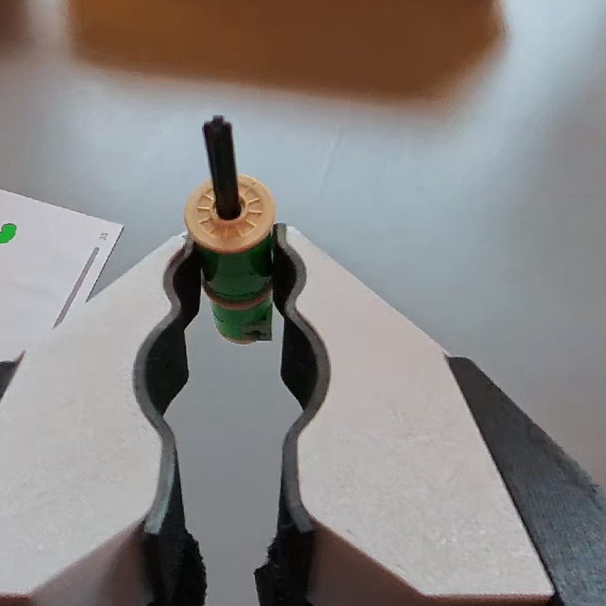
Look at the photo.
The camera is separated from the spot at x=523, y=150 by 12.8 in.
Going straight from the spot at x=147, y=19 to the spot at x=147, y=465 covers 12.4 in.
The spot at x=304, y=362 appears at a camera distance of 4.0 in.
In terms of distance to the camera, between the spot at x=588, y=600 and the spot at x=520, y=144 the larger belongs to the spot at x=520, y=144.
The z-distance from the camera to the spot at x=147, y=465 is 3.0 in.
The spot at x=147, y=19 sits 13.1 in from the camera.
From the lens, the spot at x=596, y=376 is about 10.4 in away.
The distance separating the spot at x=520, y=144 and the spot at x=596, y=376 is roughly 4.9 in.
